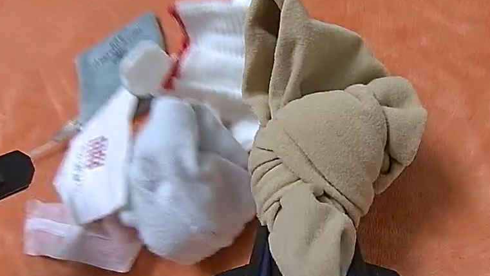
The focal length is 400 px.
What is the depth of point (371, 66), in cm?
13.2
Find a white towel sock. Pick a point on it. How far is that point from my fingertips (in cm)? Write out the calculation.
Where the fingertips would meet: pixel (308, 251), depth ≈ 12.9 cm
White towel sock: pixel (191, 203), depth ≈ 13.4 cm
Forward = object depth - fingertip depth = 13.4 - 12.9 = 0.5 cm
Right of the fingertips ≈ -4.0 cm
Down from the fingertips ≈ -1.5 cm
Total distance = sqrt(forward^2 + right^2 + down^2) = sqrt(0.5^2 + (-4.0)^2 + (-1.5)^2) = 4.3 cm
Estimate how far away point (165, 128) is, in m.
0.137
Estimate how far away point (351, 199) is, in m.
0.108
